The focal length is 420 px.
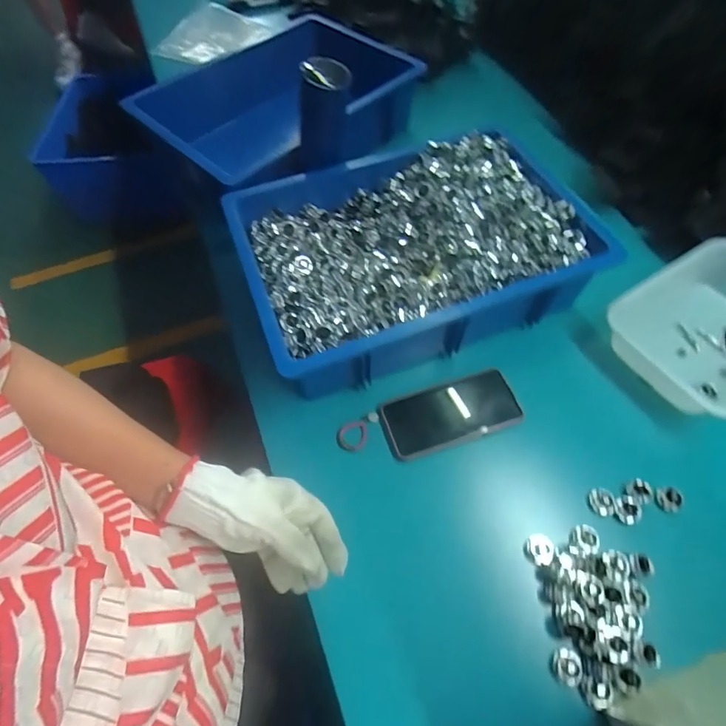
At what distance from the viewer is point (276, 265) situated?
60.4 centimetres

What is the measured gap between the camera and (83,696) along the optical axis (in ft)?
0.76

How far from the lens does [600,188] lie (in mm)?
828

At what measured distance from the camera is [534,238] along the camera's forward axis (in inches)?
22.54

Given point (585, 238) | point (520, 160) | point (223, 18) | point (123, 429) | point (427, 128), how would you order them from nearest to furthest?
point (123, 429) < point (585, 238) < point (520, 160) < point (427, 128) < point (223, 18)

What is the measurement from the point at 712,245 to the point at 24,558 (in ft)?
2.83

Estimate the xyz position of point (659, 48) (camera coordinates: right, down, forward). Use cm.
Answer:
(66.6, -70.8, 95.6)

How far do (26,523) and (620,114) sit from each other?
4.654 feet

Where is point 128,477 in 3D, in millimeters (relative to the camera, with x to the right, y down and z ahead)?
(-188, 92, 341)

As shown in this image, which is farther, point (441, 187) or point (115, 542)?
point (441, 187)

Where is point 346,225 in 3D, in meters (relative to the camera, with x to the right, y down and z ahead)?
(-0.026, -0.219, 0.675)

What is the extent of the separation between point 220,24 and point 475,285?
4.075 feet

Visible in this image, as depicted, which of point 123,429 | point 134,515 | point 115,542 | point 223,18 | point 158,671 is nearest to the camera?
point 158,671

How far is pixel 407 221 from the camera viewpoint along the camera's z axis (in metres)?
0.64

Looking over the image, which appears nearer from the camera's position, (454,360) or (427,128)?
(454,360)

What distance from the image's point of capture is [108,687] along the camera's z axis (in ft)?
0.79

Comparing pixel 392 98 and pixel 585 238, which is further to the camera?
pixel 392 98

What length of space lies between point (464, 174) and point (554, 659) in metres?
0.62

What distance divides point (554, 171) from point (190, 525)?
108.9 cm

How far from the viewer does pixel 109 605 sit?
0.854 feet

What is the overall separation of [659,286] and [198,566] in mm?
692

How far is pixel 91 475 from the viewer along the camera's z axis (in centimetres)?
32.3

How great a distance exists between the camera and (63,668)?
204 millimetres
